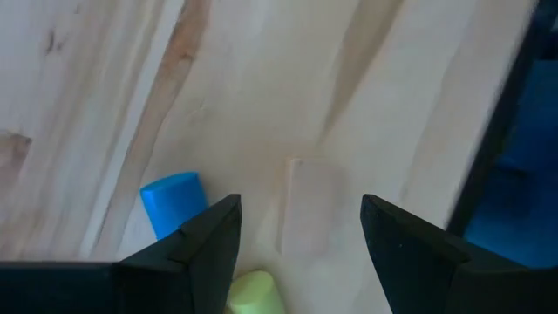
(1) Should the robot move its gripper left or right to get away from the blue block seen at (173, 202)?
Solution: right
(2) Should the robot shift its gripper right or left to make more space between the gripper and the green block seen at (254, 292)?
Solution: right
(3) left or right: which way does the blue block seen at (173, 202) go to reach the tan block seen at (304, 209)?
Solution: right
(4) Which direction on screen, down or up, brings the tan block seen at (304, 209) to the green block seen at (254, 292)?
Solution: down
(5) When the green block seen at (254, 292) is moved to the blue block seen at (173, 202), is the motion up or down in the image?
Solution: up
